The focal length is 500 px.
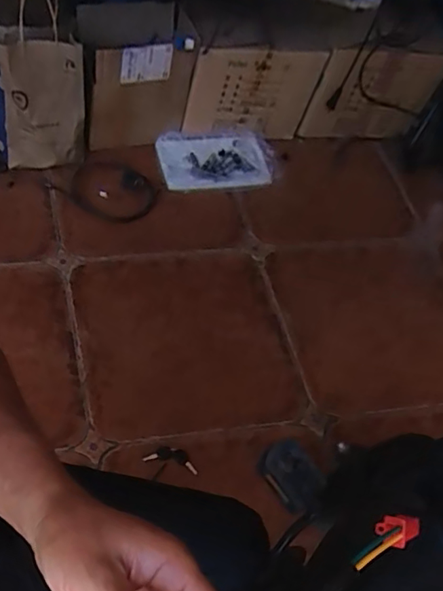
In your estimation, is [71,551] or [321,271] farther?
[321,271]

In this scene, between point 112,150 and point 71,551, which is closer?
point 71,551

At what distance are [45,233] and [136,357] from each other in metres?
0.402

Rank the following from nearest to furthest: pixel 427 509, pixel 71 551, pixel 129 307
pixel 71 551
pixel 427 509
pixel 129 307

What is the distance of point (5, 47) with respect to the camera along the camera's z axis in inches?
46.55

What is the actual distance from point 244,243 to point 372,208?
1.377 ft

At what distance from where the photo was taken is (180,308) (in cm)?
120.7

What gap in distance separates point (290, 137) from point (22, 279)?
2.970 ft

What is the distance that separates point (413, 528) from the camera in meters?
0.285

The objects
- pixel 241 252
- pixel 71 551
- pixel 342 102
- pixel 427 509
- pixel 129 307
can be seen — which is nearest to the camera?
pixel 71 551

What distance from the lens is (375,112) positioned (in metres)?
1.702

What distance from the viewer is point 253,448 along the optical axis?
102.1cm

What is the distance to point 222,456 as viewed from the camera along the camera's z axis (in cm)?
99.2

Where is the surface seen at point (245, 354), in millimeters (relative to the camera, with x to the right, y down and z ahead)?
(47, 143, 1173)

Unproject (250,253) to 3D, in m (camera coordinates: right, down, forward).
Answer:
(0.057, -0.085, 1.384)

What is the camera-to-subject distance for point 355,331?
4.423 feet

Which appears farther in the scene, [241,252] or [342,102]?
[342,102]

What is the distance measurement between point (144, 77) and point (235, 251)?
0.455 metres

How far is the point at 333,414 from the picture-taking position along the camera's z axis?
1.152m

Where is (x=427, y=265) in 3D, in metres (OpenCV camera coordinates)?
(0.499, -0.042, 1.484)

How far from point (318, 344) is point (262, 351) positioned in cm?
19.7

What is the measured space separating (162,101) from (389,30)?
57.0 cm

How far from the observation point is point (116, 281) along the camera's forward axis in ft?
3.946
